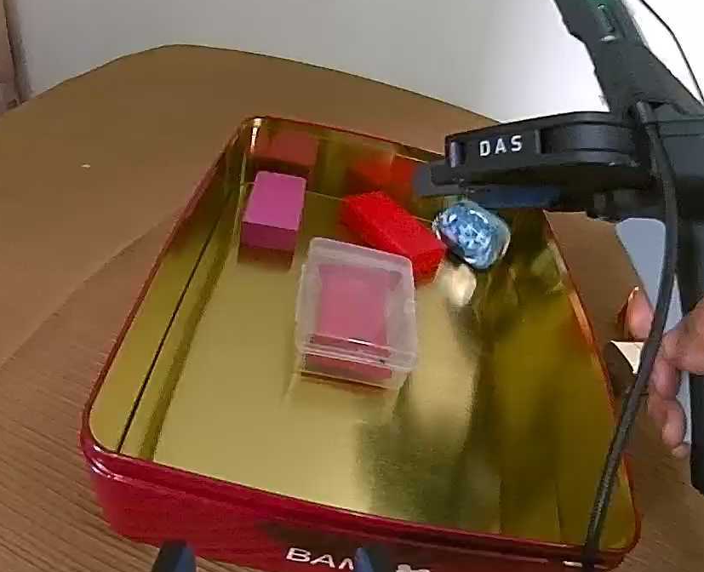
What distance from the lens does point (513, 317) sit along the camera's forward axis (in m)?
0.26

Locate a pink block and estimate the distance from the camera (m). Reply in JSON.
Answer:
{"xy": [275, 210], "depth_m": 0.278}

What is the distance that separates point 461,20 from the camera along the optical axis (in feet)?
1.75

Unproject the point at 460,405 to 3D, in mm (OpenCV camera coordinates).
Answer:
(49, 52, 228)

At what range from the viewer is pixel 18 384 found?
0.611 ft

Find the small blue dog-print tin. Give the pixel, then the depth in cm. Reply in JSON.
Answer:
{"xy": [471, 236], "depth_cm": 30.0}

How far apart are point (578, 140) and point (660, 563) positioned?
0.596ft

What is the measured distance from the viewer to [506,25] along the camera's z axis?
517mm

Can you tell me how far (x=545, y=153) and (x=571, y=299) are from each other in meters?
0.07

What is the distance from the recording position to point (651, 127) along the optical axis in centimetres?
16.2

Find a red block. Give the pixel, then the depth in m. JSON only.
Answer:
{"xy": [392, 231], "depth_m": 0.291}

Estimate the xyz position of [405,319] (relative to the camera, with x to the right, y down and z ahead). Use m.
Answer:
(0.024, 0.014, 0.233)

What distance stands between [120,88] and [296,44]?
9.29 inches

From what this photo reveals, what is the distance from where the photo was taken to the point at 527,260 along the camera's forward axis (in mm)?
269

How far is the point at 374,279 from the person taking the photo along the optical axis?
0.816 ft

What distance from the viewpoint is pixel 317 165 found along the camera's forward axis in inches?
12.57

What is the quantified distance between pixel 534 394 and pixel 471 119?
0.40 meters

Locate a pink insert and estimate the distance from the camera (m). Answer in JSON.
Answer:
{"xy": [356, 312], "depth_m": 0.231}

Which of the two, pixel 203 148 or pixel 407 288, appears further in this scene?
pixel 203 148

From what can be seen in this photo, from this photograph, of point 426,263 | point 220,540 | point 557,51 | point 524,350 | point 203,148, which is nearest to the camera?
point 220,540

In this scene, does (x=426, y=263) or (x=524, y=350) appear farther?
(x=426, y=263)
